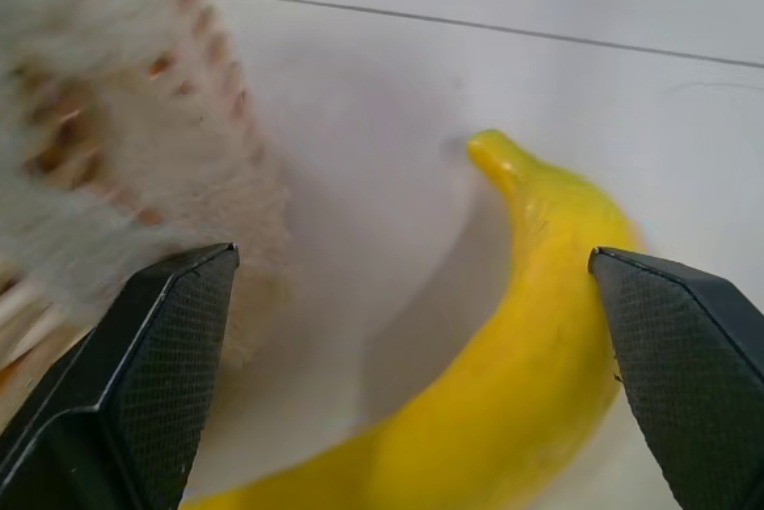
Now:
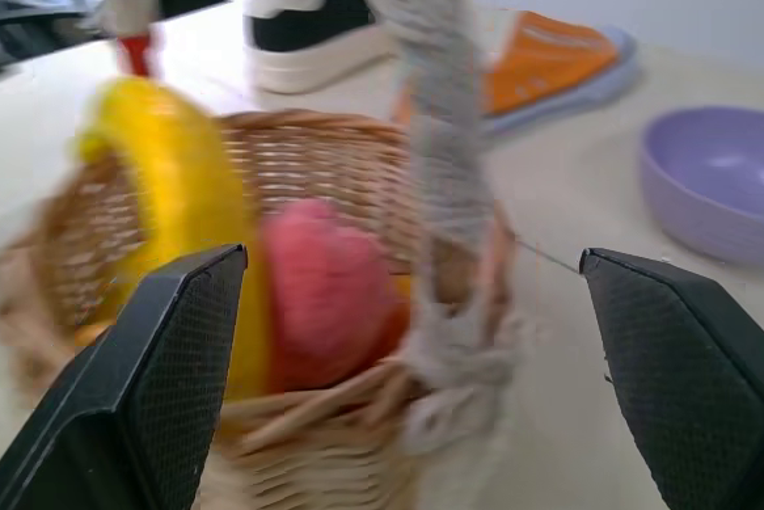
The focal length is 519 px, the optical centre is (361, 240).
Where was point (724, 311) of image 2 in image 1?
on the gripper
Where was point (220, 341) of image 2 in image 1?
on the gripper
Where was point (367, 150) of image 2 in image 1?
out of view
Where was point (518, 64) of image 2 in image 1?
out of view
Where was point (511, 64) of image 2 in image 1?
out of view
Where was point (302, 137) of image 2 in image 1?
out of view
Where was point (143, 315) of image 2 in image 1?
on the gripper
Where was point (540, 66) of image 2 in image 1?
out of view
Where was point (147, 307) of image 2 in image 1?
on the gripper
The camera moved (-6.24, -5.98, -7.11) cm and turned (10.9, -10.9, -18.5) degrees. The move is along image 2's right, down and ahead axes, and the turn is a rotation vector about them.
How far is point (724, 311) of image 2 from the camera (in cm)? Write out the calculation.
In image 1: it moves with the camera, so can't triangulate
Depth by eye ~ 6.8 cm
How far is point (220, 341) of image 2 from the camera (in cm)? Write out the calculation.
In image 1: it moves with the camera, so can't triangulate
Depth by eye ~ 8.8 cm
